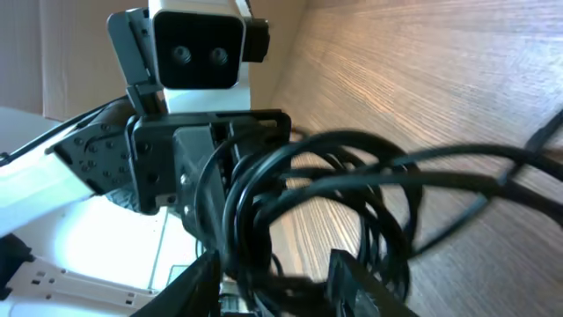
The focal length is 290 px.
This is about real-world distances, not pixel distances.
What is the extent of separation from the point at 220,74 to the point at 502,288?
211 millimetres

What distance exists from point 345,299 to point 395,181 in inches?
1.45

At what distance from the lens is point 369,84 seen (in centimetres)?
36.6

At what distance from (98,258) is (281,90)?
2978mm

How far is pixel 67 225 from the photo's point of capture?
2703 millimetres

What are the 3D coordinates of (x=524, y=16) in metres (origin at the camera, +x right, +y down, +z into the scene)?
(0.174, -0.100, 0.200)

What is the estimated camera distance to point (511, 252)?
17.4 cm

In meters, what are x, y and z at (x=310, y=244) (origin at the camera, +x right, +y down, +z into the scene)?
(0.047, 0.125, 0.413)

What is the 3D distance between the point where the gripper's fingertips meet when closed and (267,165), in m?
0.034

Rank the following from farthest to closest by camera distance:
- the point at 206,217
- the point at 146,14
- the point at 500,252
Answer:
the point at 146,14
the point at 500,252
the point at 206,217

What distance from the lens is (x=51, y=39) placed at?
0.715 meters

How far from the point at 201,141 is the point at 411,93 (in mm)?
231

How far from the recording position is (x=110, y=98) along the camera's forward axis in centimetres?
80.2

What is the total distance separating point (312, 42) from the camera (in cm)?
60.6

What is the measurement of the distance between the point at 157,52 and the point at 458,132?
0.735 ft

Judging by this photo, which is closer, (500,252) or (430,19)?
(500,252)

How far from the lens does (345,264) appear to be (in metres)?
0.080

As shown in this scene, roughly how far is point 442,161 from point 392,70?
0.137 m

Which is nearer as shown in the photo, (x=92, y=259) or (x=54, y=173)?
(x=54, y=173)

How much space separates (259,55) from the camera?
0.157m

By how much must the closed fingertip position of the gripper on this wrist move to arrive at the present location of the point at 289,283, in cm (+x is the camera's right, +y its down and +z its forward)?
(0.4, 1.4, 1.5)

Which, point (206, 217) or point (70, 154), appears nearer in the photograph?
point (206, 217)

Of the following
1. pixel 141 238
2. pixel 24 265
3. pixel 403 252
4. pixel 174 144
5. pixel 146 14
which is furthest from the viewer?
pixel 141 238

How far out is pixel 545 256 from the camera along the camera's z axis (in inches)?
6.23

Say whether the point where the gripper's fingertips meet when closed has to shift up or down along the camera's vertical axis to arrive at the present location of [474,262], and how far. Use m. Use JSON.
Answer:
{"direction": "down", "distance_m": 0.037}

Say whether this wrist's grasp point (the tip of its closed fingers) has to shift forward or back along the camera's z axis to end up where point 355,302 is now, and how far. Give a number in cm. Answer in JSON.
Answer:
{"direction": "back", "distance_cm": 2.4}

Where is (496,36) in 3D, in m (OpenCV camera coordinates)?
(0.166, -0.092, 0.216)
